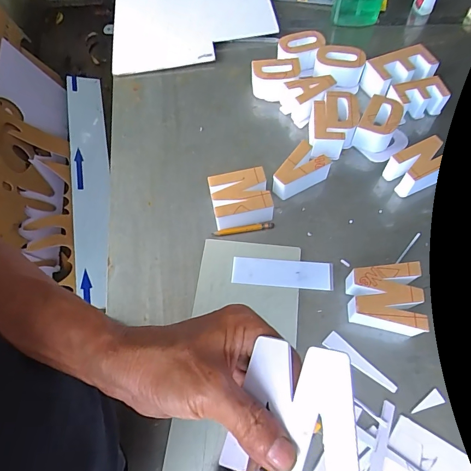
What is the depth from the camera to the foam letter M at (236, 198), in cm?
52.5
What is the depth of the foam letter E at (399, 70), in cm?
63.9
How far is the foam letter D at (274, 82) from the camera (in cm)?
64.4
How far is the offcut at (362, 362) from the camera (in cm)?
43.4
